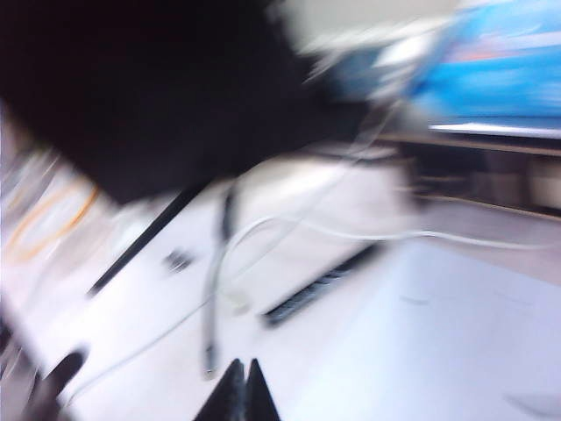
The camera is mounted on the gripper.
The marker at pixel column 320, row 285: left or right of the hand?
right

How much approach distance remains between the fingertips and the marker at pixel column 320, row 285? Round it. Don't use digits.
twenty-four centimetres

